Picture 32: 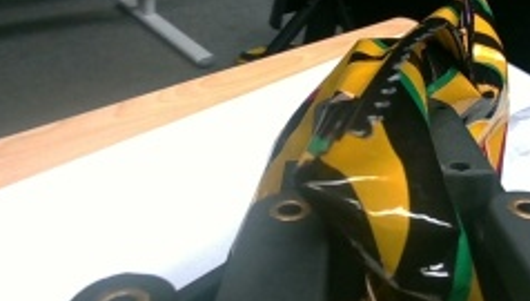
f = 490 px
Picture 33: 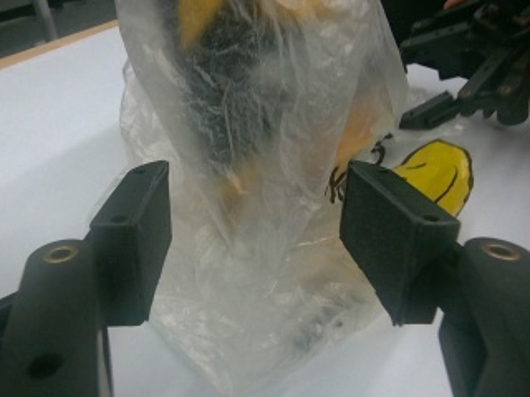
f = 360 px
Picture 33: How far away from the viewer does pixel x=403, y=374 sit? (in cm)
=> Pixel x=403, y=374 sits 19.7 centimeters from the camera.
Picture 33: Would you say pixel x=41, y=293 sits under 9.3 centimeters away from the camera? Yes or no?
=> Yes.
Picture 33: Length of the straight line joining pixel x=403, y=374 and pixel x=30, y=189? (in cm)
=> The actual distance between pixel x=403, y=374 and pixel x=30, y=189 is close to 26.6 centimeters.
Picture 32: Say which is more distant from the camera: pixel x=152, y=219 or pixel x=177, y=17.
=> Between pixel x=152, y=219 and pixel x=177, y=17, the object deeper in the scene is pixel x=177, y=17.
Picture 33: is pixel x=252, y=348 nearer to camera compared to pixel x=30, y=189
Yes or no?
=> Yes.
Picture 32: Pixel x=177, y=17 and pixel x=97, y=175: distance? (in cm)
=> Between pixel x=177, y=17 and pixel x=97, y=175, the distance is 172.2 centimeters.
